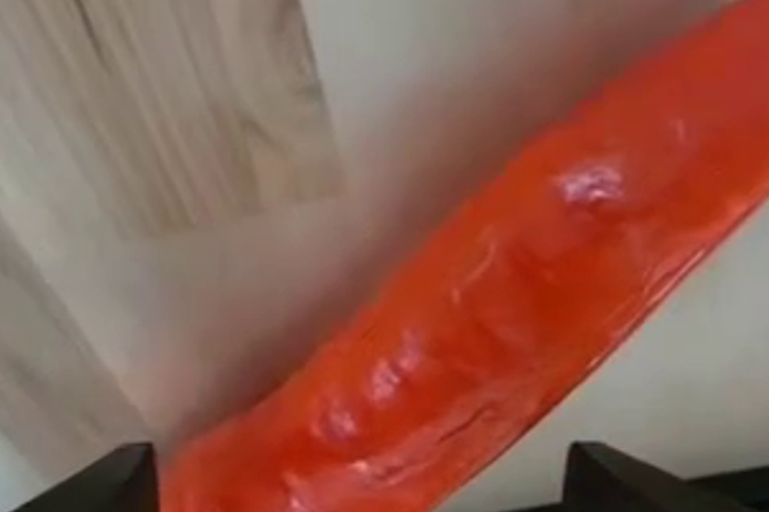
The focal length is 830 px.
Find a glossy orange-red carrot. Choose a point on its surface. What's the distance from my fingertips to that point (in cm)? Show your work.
Where the fingertips would meet: pixel (362, 486), depth ≈ 11.0 cm
Glossy orange-red carrot: pixel (541, 273), depth ≈ 9.2 cm
Forward = object depth - fingertip depth = 9.2 - 11.0 = -1.8 cm
Right of the fingertips ≈ 1.8 cm
Down from the fingertips ≈ -2.7 cm
Distance = sqrt(forward^2 + right^2 + down^2) = sqrt((-1.8)^2 + 1.8^2 + (-2.7)^2) = 3.7 cm
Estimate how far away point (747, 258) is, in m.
0.12
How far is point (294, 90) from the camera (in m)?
0.10
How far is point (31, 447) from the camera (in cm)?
14.9
